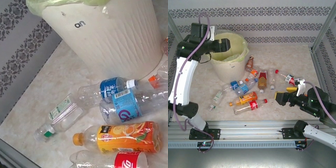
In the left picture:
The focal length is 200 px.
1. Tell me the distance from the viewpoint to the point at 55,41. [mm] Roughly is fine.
about 993mm
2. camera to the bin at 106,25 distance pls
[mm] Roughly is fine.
about 411mm
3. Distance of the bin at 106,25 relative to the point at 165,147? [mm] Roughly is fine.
about 277mm
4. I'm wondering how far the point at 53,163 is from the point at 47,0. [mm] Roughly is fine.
about 395mm
